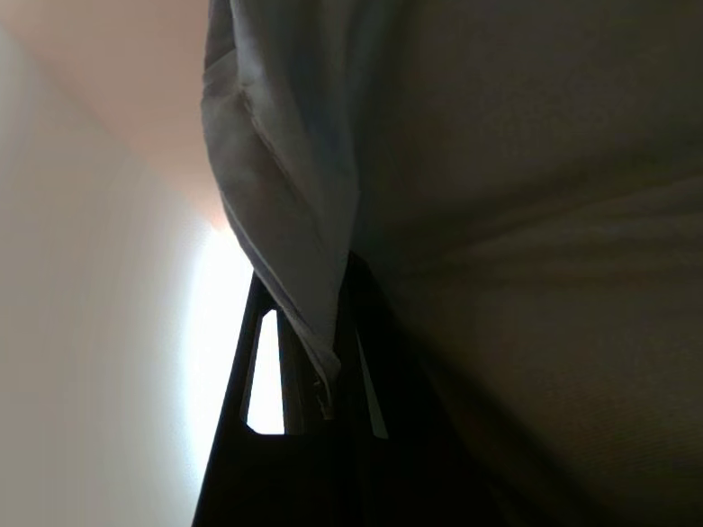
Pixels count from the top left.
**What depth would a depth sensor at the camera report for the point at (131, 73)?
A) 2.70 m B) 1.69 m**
B

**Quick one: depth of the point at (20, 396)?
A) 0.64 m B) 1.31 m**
B

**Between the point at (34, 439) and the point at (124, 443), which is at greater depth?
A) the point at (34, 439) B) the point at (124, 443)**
B

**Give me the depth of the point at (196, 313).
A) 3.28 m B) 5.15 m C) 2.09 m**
C

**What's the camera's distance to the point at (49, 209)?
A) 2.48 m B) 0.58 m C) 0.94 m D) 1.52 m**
D

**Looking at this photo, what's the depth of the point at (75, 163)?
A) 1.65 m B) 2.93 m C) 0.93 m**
A

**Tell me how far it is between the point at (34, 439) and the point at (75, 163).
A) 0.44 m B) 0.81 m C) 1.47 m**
B

